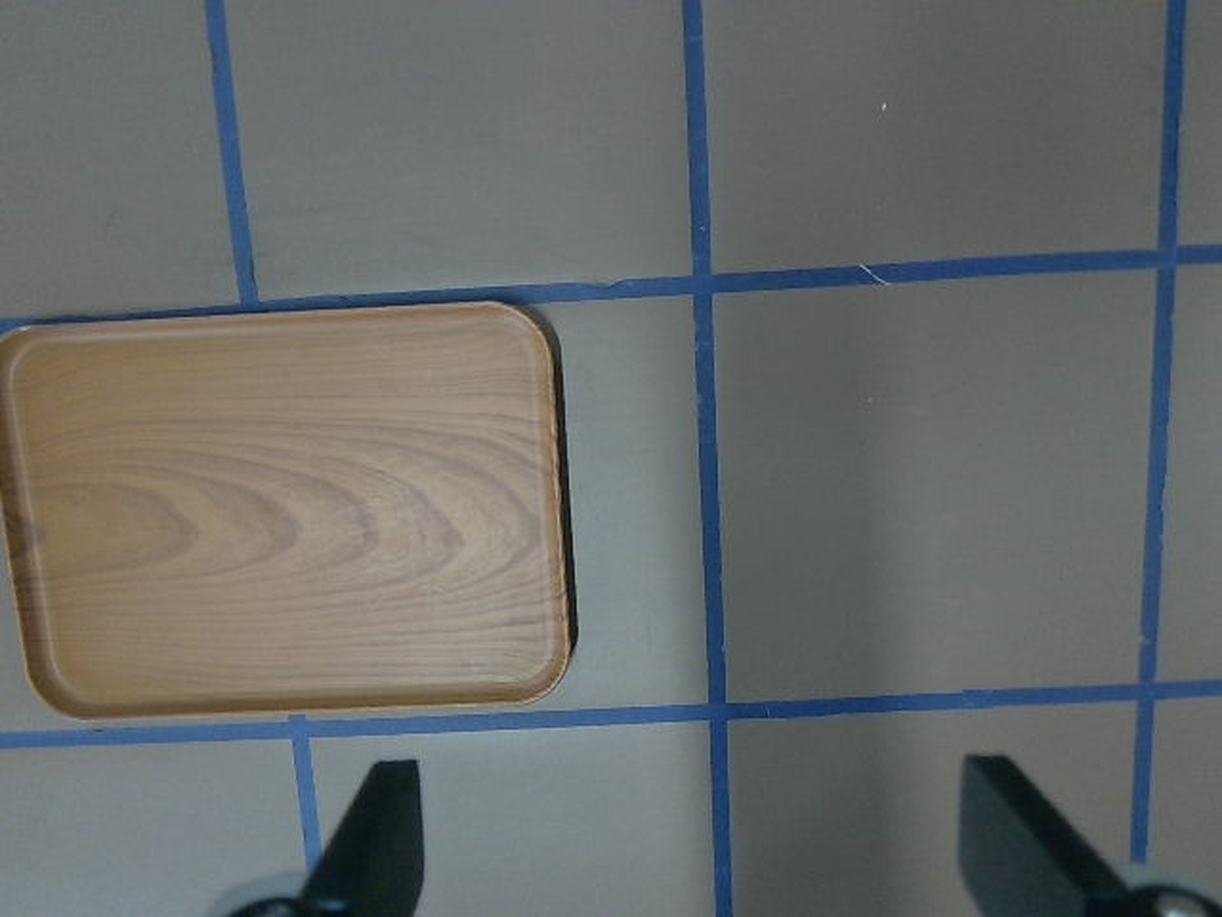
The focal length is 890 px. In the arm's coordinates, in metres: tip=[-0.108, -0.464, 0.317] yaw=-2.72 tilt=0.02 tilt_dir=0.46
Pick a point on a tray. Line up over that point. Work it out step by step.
Tray: at (291, 511)
Spot straight below the gripper: (653, 497)
Offset right in the picture ~ -0.201 m
Offset up in the picture ~ -0.004 m
Picture right, in the arm's axes = (cos(yaw), sin(yaw)) = (cos(-2.72), sin(-2.72)) = (-0.912, -0.409)
Picture up, in the arm's axes = (-sin(yaw), cos(yaw)) = (0.409, -0.912)
Move = offset right * picture right + offset up * picture up = -0.201 * (-0.912, -0.409) + (-0.004) * (0.409, -0.912) = (0.182, 0.086) m
New position = tip + move = (-0.108, -0.464) + (0.182, 0.086) = (0.074, -0.378) m
Length of the move = sqrt(0.182**2 + 0.086**2) = 0.201 m
Lined up before moving (within 0.02 m)? 0.201 >= 0.02, so no
